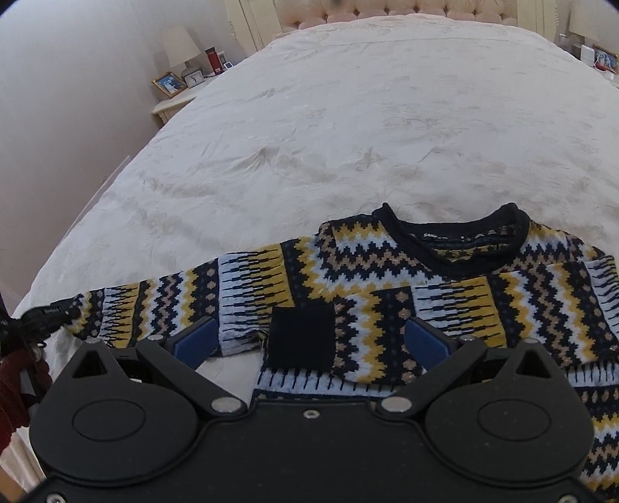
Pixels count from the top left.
Q1. Camera-to-nightstand near [174, 101] range?
A1. 1279 mm

Q2. does the camera sit more than 2000 mm from the surface at [93, 134]
A2. No

Q3. Which of the white bed near [348, 116] or the surface at [221, 22] is the shorter distance from the camera?
A3. The white bed near [348, 116]

